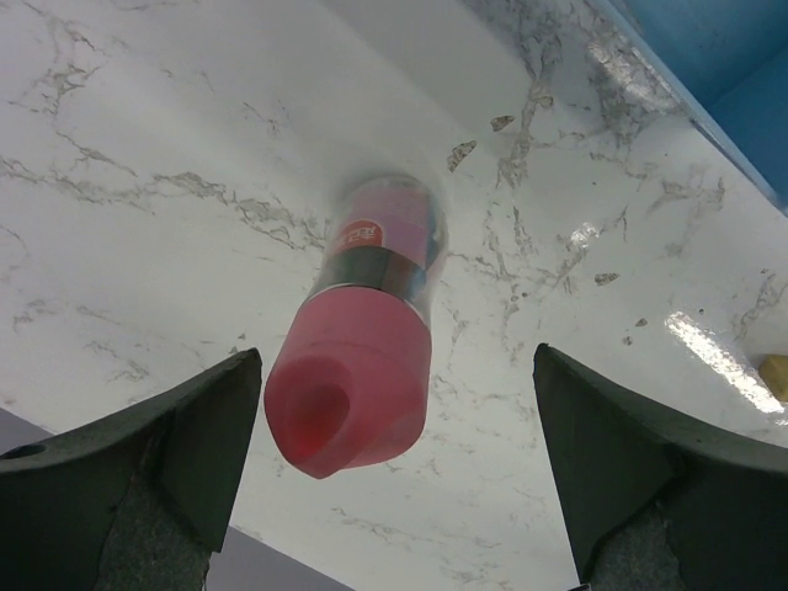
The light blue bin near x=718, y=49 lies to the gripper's right.
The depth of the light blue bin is 17.0 cm.
